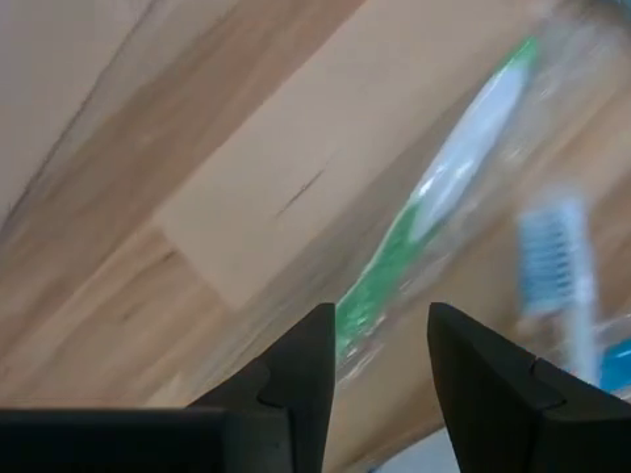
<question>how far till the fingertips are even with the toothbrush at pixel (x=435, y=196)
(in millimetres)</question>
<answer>33 millimetres ahead.</answer>
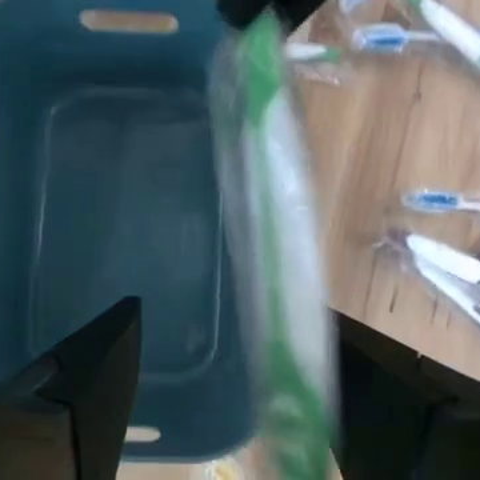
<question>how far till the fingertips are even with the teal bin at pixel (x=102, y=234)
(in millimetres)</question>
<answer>151 millimetres ahead.</answer>
